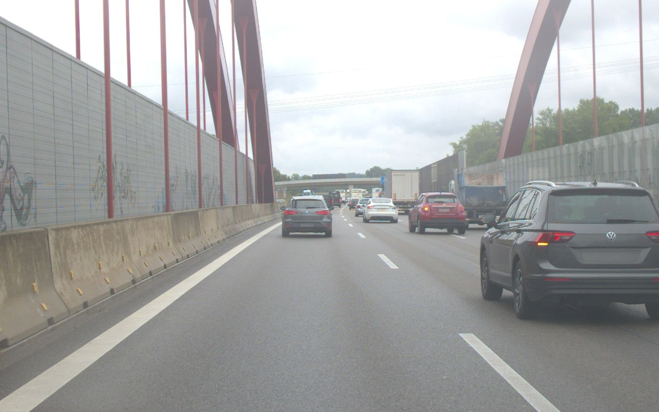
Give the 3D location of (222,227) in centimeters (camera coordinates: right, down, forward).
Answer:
(-300, 61, 3512)

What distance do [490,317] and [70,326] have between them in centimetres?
510

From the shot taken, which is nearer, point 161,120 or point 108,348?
point 108,348

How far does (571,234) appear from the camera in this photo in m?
13.0

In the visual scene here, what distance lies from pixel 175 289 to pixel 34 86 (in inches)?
290

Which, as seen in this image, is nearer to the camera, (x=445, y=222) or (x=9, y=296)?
(x=9, y=296)

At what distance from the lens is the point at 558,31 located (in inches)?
3138

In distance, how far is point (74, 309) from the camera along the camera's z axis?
13933 millimetres

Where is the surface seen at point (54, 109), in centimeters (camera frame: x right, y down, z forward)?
(-573, -198, 2594)

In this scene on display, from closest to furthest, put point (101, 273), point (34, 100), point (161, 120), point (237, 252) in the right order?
1. point (101, 273)
2. point (34, 100)
3. point (237, 252)
4. point (161, 120)

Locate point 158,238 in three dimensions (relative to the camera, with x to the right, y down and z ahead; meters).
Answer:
(-3.02, 0.56, 22.02)

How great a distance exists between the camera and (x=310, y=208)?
4092 cm

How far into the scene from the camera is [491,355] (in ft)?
37.8

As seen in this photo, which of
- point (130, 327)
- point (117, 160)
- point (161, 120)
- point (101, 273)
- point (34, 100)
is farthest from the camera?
point (161, 120)

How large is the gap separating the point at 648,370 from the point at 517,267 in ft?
15.8

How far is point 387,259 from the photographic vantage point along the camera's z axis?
2821 cm

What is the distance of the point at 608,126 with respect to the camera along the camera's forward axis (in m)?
66.6

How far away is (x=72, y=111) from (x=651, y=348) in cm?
1836

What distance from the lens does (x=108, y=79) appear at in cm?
3241

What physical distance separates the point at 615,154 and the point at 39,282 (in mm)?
48741

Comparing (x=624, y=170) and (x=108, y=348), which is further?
(x=624, y=170)

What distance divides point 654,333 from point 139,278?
27.5 ft

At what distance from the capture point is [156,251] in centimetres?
2178
